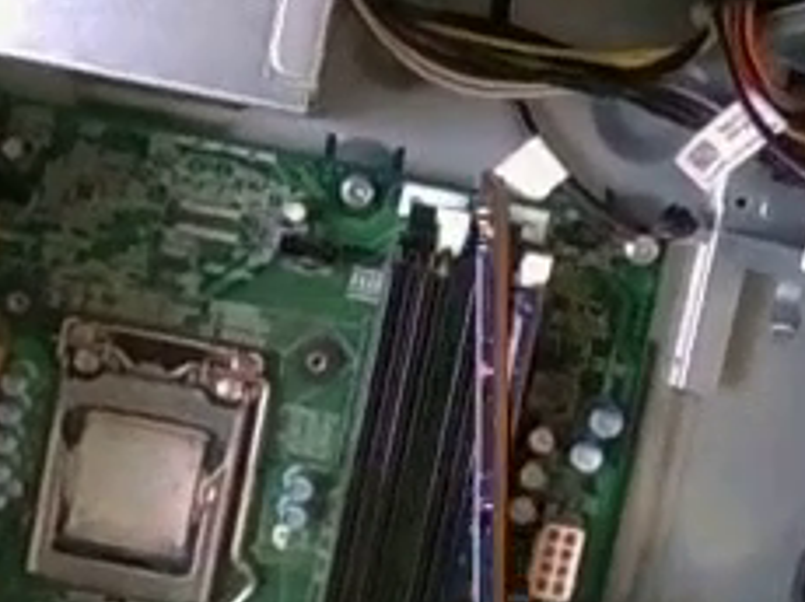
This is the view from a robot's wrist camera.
Before I pick it up, is the processor socket wider than 8 centimeters? (Y/N)
N
What is the distance between the camera and the processor socket (centimetres)?
34 centimeters
